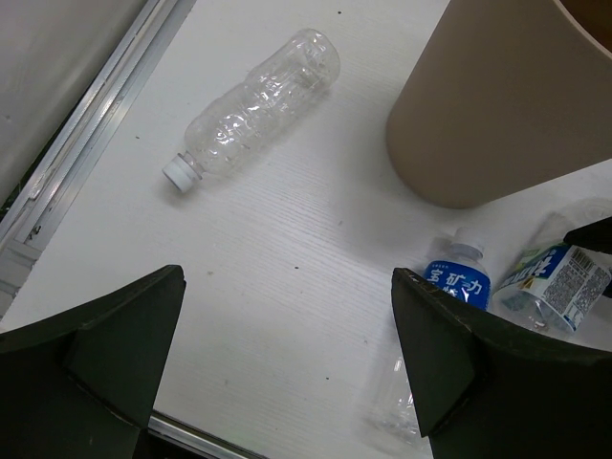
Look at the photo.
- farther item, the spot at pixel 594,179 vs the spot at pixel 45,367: the spot at pixel 594,179
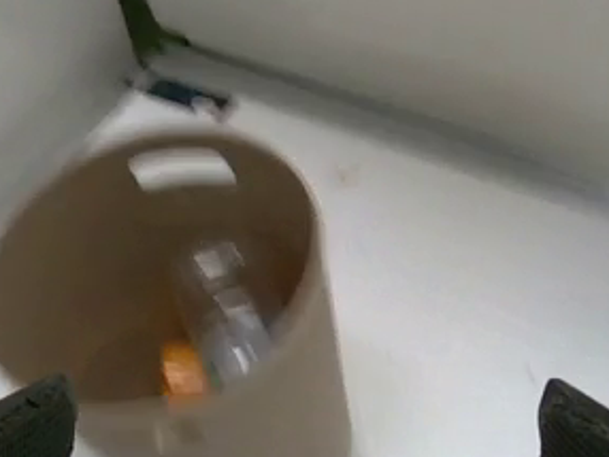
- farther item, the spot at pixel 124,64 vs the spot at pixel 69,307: the spot at pixel 124,64
